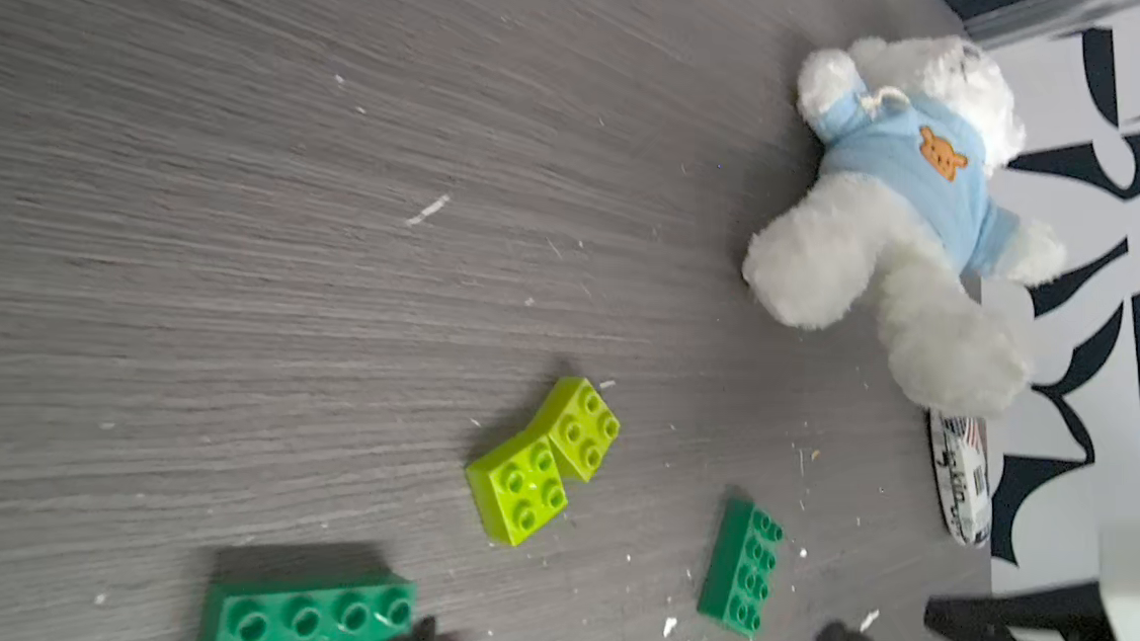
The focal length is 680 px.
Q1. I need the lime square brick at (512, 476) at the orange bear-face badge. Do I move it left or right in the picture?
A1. Right

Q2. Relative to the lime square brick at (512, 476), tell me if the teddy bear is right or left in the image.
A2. Right

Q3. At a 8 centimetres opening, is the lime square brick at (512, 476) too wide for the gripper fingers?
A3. No

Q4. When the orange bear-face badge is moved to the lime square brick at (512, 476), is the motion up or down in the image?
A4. Down

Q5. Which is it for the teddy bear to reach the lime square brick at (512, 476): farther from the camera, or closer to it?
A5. Closer

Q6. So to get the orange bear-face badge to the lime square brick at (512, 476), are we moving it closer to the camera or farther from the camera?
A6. Closer

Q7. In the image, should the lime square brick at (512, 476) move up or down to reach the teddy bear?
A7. Up

